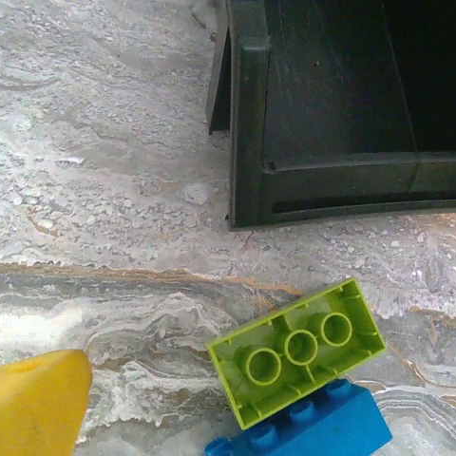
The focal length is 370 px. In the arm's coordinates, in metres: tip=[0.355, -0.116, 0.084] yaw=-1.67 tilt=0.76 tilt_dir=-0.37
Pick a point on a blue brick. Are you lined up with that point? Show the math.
Blue brick: pixel (302, 432)
Going straight down, the gripper lands at: (241, 358)
Gap right in the image ≈ 0.019 m
Gap up in the image ≈ -0.024 m
Image right, in the arm's axes = (cos(yaw), sin(yaw)) = (cos(-1.67), sin(-1.67)) = (-0.099, -0.995)
Image up, in the arm's axes = (-sin(yaw), cos(yaw)) = (0.995, -0.099)
Move = gap right × image right + gap up × image up = 0.019 × (-0.099, -0.995) + (-0.024) × (0.995, -0.099) = (-0.026, -0.017) m
Target = tip + move = (0.355, -0.116) + (-0.026, -0.017) = (0.329, -0.133) m
Distance to move = √((-0.026)² + (-0.017)²) = 0.031 m
Lined up (within 0.02 m)? 0.031 ≥ 0.02, so no
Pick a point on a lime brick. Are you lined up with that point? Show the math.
Lime brick: pixel (297, 352)
Going straight down, the gripper lands at: (241, 358)
Gap right in the image ≈ 0.023 m
Gap up in the image ≈ 0.001 m
Image right, in the arm's axes = (cos(yaw), sin(yaw)) = (cos(-1.67), sin(-1.67)) = (-0.099, -0.995)
Image up, in the arm's axes = (-sin(yaw), cos(yaw)) = (0.995, -0.099)
Move = gap right × image right + gap up × image up = 0.023 × (-0.099, -0.995) + 0.001 × (0.995, -0.099) = (-0.001, -0.023) m
Target = tip + move = (0.355, -0.116) + (-0.001, -0.023) = (0.354, -0.139) m
Distance to move = √((-0.001)² + (-0.023)²) = 0.023 m
Lined up (within 0.02 m)? 0.023 ≥ 0.02, so no
